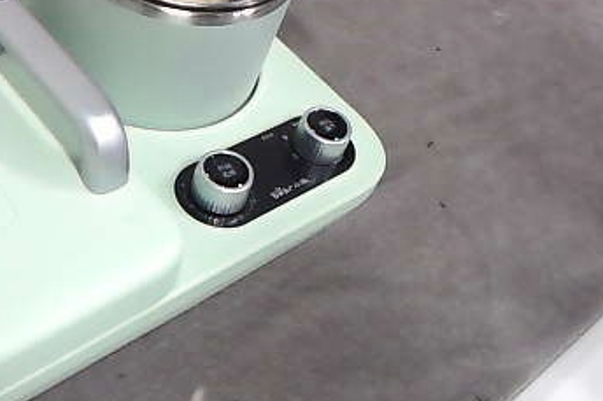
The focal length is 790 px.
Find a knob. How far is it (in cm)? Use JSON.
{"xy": [225, 174], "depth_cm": 44.3}
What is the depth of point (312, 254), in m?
0.520
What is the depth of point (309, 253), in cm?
52.0
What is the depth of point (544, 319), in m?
0.533
